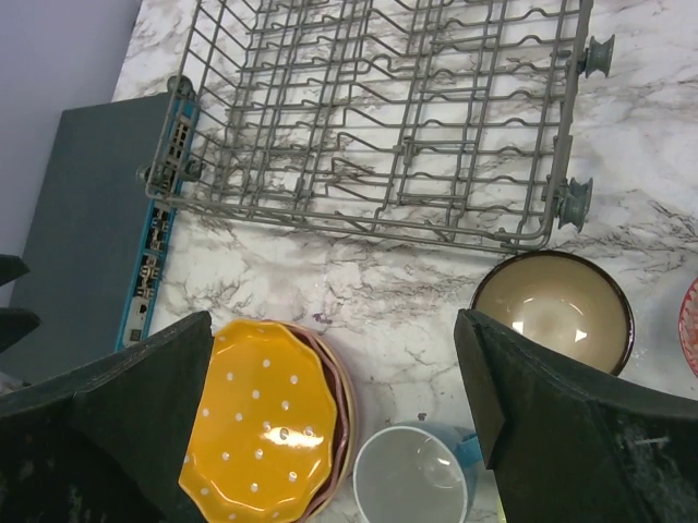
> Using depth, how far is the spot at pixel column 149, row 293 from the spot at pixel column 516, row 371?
I'd say 22.8 in.
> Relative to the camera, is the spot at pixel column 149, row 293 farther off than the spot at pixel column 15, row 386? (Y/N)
N
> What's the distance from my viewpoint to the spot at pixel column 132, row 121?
The depth is 24.9 in.
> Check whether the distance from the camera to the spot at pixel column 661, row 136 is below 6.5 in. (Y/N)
N
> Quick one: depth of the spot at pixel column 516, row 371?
Depth: 3.9 in.
